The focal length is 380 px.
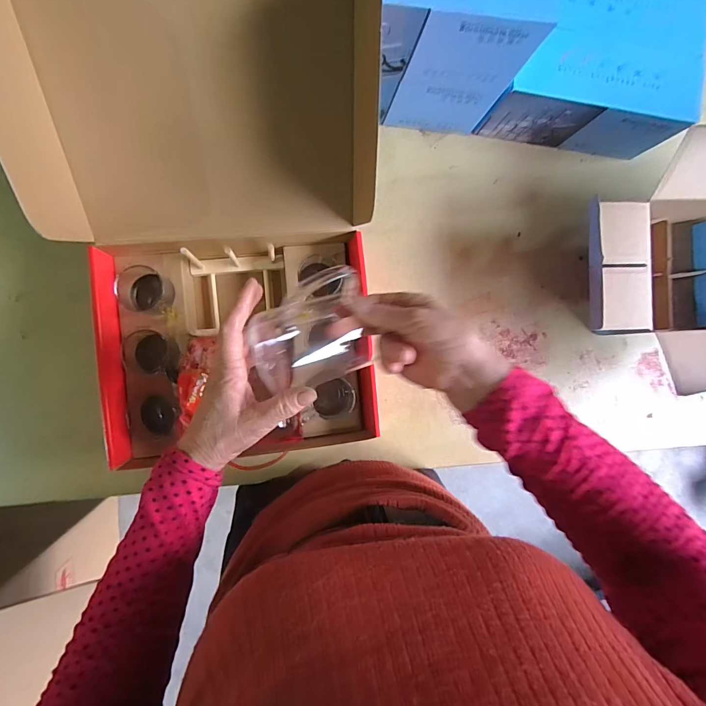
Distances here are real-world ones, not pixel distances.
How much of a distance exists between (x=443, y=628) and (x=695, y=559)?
0.719 feet

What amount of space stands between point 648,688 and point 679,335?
0.52 metres

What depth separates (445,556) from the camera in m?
0.26

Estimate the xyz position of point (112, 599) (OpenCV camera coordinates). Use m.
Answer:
(-0.182, 0.185, 0.282)

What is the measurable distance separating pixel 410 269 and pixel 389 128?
0.23 m

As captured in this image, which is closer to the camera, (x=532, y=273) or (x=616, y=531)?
(x=616, y=531)

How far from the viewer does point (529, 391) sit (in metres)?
0.32

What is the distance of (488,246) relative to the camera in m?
0.65

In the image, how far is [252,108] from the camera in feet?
1.36

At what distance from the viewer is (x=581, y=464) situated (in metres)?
0.31

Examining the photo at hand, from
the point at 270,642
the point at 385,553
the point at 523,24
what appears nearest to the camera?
the point at 270,642

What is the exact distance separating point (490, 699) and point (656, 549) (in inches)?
7.70

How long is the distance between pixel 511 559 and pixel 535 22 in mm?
541

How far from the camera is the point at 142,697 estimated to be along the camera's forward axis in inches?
10.20

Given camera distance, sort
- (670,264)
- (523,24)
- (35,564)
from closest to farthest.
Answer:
(523,24) < (670,264) < (35,564)

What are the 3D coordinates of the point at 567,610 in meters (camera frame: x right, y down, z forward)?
(0.127, 0.153, 0.234)

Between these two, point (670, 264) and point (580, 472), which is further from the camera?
point (670, 264)

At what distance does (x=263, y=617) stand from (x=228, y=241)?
0.42m

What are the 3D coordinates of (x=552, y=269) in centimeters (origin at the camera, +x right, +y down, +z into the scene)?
(34.7, -14.5, 68.3)

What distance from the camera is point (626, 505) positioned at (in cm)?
30.2

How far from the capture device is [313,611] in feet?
0.72

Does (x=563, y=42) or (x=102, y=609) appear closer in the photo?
(x=102, y=609)

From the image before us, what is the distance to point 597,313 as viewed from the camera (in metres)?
0.55
